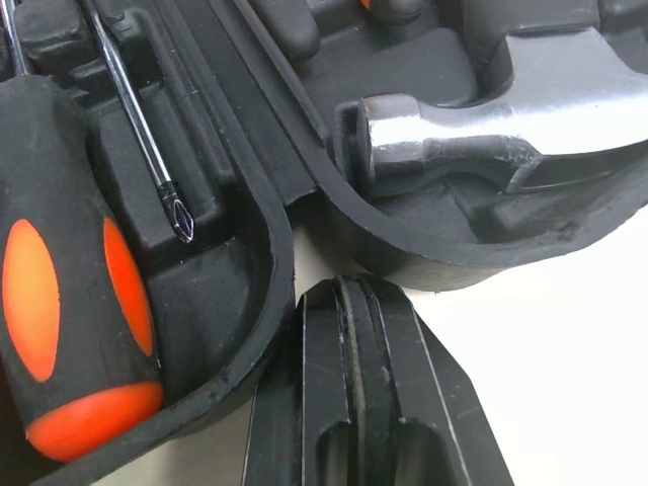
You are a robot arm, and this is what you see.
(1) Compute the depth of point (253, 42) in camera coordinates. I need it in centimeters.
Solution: 10.5 cm
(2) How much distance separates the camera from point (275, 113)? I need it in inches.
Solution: 3.8 in
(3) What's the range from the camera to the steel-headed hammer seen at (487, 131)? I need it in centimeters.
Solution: 8.9 cm
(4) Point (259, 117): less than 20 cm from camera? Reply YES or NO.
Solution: YES
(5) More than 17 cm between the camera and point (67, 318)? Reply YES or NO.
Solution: NO
